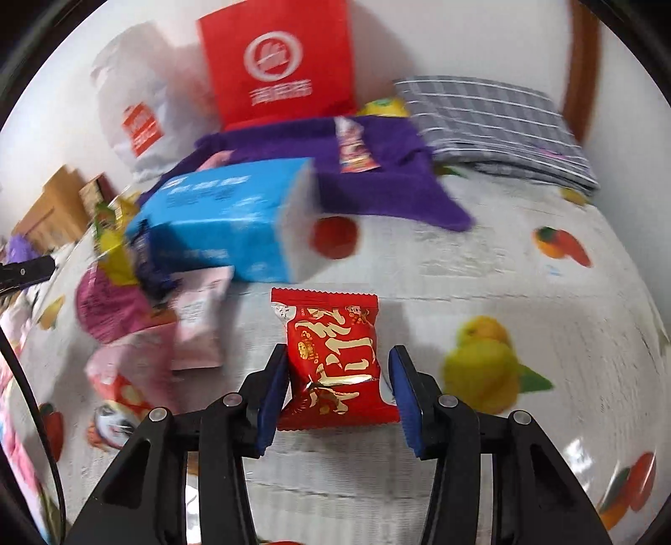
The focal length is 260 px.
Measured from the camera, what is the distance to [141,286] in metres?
0.146

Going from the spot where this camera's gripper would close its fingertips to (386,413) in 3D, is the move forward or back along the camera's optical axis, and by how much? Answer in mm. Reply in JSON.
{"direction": "back", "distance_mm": 30}

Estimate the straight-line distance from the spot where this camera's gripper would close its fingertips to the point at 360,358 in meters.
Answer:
0.028

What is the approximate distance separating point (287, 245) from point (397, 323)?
0.276ft

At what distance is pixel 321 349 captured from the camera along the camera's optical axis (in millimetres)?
104

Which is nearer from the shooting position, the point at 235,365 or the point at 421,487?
the point at 421,487

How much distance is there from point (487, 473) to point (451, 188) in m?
0.257

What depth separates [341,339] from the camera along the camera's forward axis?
0.355 feet

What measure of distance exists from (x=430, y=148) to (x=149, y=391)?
1.002 ft

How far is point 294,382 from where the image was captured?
0.325 feet

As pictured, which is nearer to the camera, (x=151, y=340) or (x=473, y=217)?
(x=151, y=340)

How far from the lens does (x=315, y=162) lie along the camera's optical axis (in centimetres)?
29.3

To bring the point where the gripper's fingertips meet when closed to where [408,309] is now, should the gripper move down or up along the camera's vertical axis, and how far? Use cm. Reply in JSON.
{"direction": "up", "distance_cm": 2.1}

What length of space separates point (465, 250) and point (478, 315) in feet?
0.199

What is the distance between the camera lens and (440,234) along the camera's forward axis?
20.1 cm

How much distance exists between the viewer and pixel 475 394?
0.119 meters

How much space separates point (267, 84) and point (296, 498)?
46.8 cm

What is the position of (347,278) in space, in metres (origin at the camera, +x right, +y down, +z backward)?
(0.004, -0.005, -0.180)

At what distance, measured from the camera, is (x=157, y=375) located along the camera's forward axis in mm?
108

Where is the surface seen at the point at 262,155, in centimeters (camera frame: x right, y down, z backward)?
(-11.5, -19.0, -33.2)

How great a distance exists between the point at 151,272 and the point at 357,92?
45.0 cm

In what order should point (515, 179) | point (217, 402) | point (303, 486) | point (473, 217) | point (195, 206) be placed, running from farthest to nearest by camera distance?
point (515, 179)
point (473, 217)
point (195, 206)
point (303, 486)
point (217, 402)

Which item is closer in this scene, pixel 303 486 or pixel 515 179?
pixel 303 486

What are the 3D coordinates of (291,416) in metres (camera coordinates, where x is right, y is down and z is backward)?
(-0.020, 0.053, -0.094)

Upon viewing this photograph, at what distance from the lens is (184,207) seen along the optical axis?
15.7 centimetres

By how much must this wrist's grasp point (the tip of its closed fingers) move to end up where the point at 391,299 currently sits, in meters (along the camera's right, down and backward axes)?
(0.032, -0.027, -0.036)

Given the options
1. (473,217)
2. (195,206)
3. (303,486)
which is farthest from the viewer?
(473,217)
